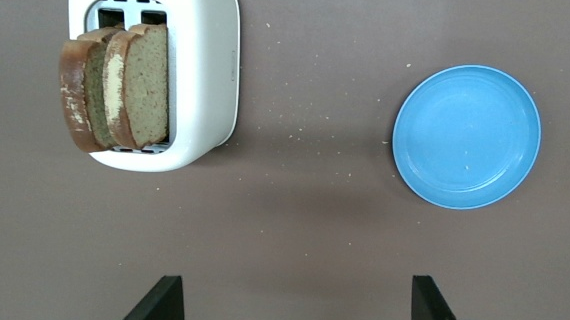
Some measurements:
Pushed sideways the short way to the frame's border, which border does the blue plate seen at (467, 127) hit, left or right?
=> right
Should the operator aim the camera further left or right to push the blue plate seen at (467, 127) out of the frame sooner?
=> left
